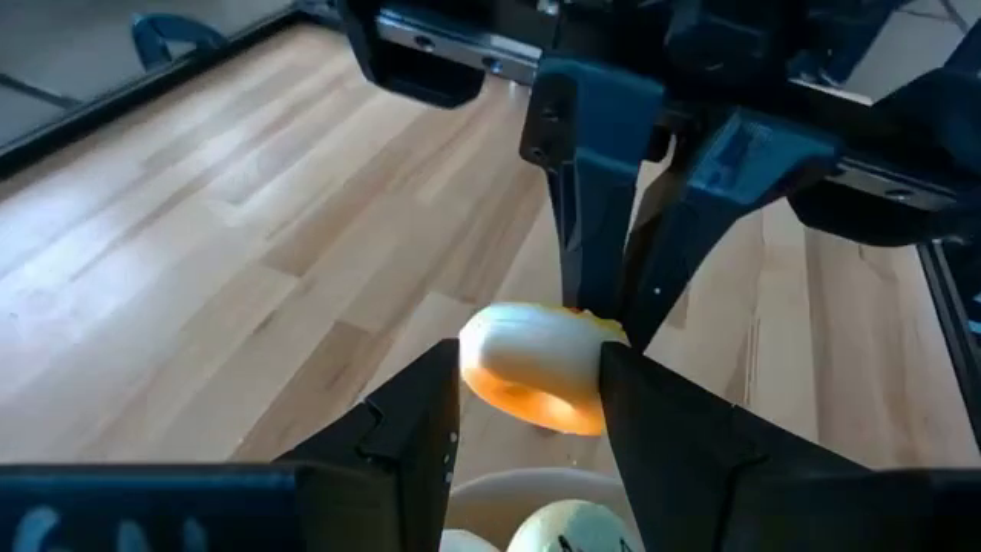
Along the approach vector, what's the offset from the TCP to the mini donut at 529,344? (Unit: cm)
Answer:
about 0.6 cm
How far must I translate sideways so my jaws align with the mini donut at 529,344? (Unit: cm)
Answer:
left by 0.2 cm
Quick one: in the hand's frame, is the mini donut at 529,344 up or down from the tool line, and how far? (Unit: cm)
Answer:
up by 0.3 cm
